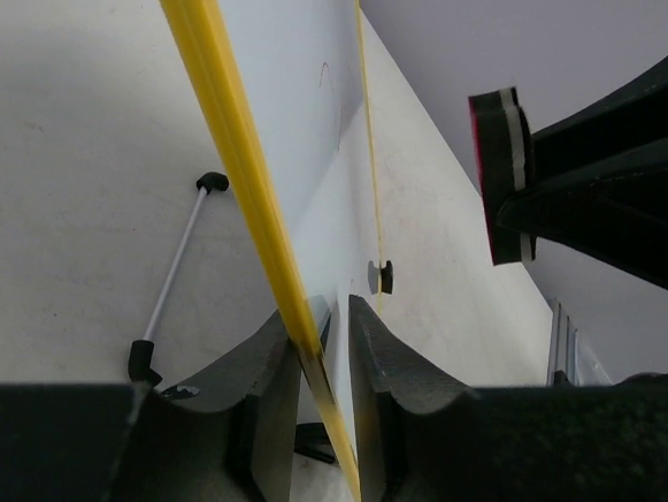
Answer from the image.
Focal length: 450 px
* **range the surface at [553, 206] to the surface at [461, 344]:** 340 millimetres
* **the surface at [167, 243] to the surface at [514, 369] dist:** 465 millimetres
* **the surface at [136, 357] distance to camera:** 219 millimetres
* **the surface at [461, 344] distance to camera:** 486 millimetres
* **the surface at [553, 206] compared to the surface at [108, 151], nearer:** The surface at [553, 206]
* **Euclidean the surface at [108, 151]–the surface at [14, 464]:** 273 millimetres
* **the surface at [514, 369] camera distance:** 564 millimetres
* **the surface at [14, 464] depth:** 30 millimetres
